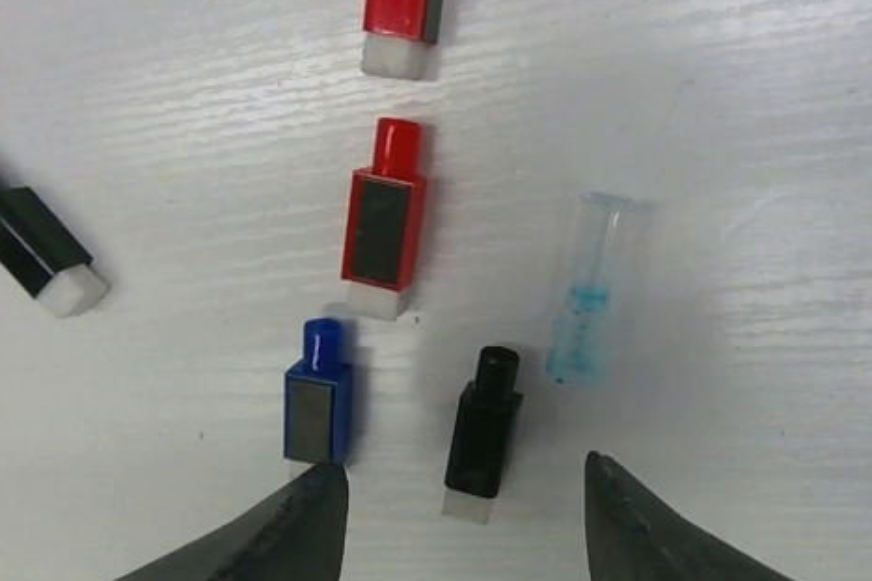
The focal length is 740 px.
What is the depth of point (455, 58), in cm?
14.5
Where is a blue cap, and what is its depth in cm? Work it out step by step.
Location: (323, 334)
Opposite edges: (321, 373), (325, 319)
Apparent size = √((325 − 321)² + (373 − 319)²) = 54 px
Actual size ≈ 1.2 cm
Distance = focal length × actual size ÷ apparent size = 740 × 1.2 ÷ 54 = 16.4 cm
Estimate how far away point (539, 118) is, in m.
0.146
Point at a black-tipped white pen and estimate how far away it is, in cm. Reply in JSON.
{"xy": [12, 222], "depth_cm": 16.4}
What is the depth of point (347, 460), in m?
0.183
